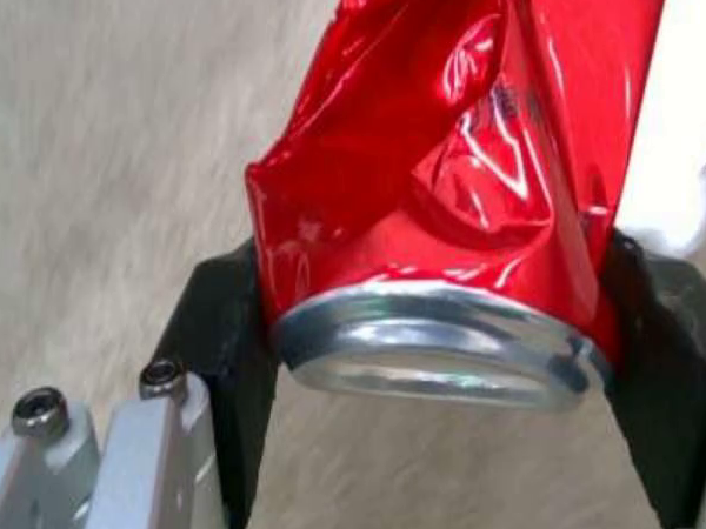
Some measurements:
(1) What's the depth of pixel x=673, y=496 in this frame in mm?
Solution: 89
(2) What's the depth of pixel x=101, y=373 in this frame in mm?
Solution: 211
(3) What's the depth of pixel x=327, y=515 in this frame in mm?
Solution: 178
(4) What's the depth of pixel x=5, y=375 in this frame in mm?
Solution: 220
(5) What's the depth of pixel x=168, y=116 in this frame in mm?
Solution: 254
